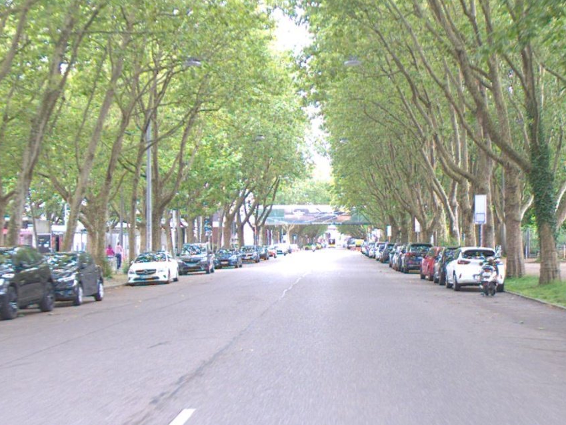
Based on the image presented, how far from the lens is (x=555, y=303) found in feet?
92.2

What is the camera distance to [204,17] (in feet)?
167

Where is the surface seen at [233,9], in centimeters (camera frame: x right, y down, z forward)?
(-201, -789, 4429)

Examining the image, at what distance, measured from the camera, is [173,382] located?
1200cm

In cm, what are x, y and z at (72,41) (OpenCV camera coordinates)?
(-751, -582, 3929)

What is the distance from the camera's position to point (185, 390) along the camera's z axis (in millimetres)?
11097

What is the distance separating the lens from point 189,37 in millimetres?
49390

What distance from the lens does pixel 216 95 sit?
64.6 metres

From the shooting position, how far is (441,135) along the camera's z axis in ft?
199

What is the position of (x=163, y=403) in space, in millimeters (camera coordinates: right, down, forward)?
(-1126, 1725, 10254)

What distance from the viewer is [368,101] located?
7250 centimetres

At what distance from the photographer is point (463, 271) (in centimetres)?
3610
